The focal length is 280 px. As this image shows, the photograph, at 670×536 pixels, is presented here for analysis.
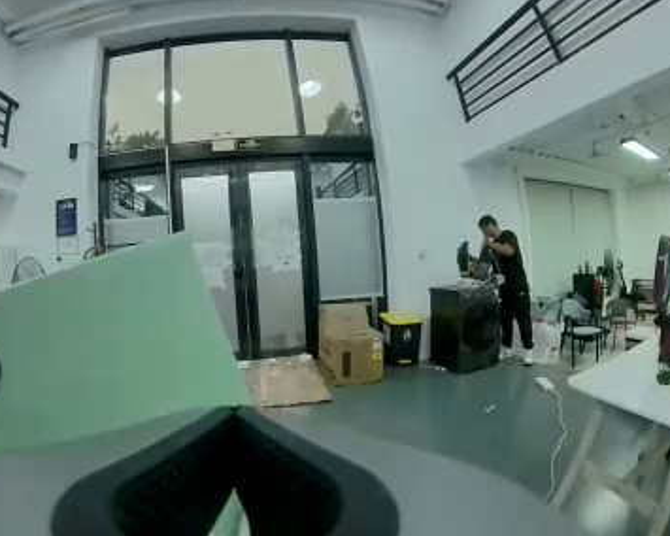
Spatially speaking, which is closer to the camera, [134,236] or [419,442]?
[419,442]

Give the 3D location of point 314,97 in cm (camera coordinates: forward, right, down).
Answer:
(333.5, -16.1, -213.6)

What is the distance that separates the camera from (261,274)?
309.1 centimetres

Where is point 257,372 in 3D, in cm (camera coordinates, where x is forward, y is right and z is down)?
(272.6, -74.5, 107.4)

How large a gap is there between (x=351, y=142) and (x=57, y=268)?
12.168ft

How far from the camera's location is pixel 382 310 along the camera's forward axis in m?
3.54

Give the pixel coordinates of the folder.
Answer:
(67, 346)

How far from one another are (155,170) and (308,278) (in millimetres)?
2170

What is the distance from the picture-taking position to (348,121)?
3.45m

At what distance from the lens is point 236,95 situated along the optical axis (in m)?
3.05

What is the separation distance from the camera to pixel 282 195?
3.16 meters

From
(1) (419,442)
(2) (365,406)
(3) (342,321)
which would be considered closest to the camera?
(1) (419,442)

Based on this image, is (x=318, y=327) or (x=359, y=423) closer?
(x=359, y=423)

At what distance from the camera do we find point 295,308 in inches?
126.22

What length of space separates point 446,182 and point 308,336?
2456 millimetres

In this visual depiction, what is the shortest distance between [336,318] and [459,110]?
309.9 cm

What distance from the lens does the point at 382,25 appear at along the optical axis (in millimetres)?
3300

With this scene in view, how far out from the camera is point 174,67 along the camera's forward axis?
280.5 cm
